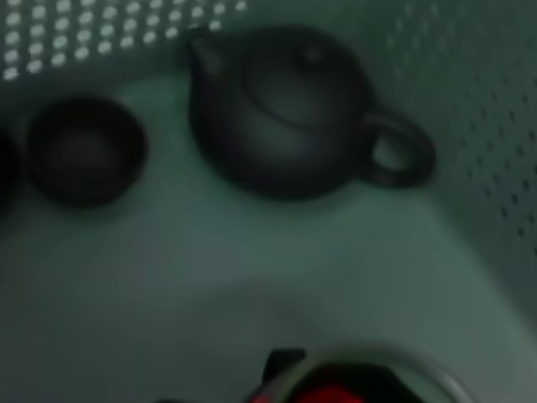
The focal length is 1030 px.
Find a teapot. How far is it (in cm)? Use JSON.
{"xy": [288, 118], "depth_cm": 40.3}
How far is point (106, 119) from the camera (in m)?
0.42
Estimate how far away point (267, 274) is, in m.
0.41
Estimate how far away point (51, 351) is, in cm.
37.0
